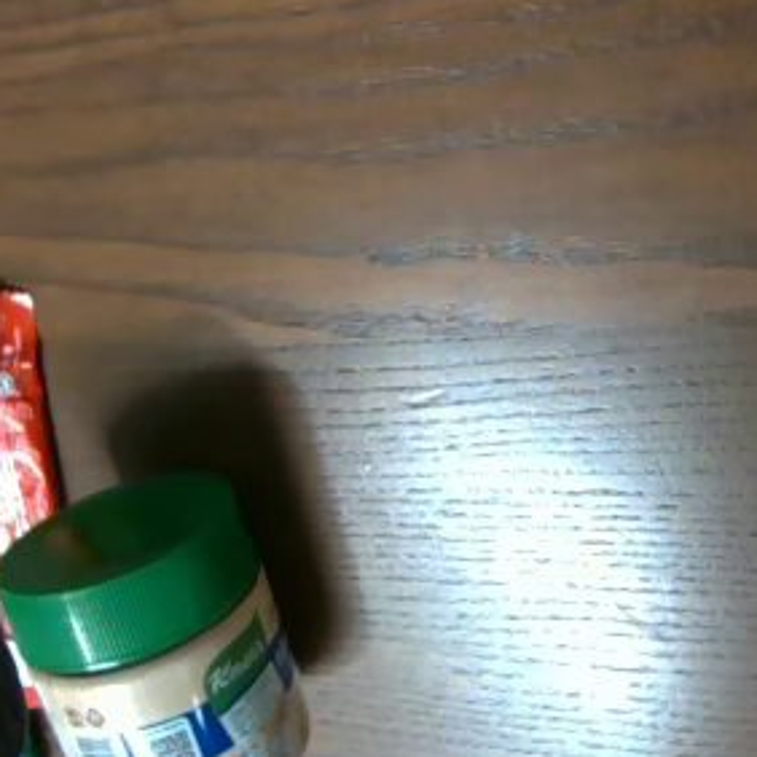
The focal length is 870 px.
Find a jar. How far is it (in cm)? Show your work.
Pixel: (132, 581)
Edge pixels: (47, 707), (277, 618)
Span in the image = √((277 - 47)² + (707 - 618)²) = 247 px
Real span ≈ 6.1 cm
Distance from the camera = focal length · real span / span in the image = 870 · 6.1 / 247 = 21.5 cm
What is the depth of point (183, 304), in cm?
24.4
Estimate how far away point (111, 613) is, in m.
0.210
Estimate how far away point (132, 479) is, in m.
0.272
